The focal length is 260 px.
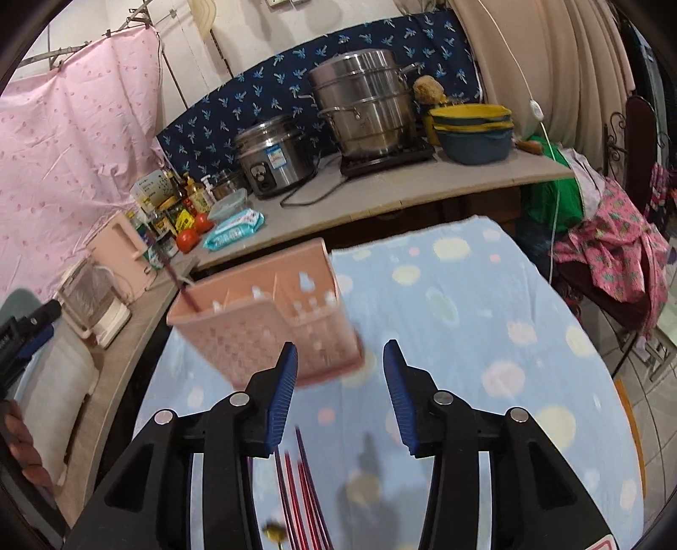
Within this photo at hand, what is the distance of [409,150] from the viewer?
0.66m

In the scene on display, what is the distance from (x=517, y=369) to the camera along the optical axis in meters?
0.22

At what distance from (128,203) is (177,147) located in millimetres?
370

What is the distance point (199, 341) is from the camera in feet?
0.84

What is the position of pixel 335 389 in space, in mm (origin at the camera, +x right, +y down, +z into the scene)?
(-6, 122, 286)

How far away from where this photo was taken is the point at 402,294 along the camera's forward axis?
0.36 m

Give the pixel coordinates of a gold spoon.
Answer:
(275, 533)

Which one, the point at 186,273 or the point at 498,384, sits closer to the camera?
the point at 498,384

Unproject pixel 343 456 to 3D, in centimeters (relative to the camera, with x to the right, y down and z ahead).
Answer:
(0.3, 17.2, 22.2)

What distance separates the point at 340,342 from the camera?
0.27 meters

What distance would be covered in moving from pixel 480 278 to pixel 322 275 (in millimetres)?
227

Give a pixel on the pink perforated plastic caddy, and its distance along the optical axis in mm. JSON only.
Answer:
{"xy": [271, 326], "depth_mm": 241}

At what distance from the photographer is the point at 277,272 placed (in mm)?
276

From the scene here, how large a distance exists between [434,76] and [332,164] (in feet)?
1.81

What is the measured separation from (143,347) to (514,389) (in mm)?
640

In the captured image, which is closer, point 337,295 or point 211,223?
point 337,295

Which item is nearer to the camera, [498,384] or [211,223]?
[498,384]

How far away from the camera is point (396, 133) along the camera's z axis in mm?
643

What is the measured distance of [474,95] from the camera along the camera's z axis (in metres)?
0.69
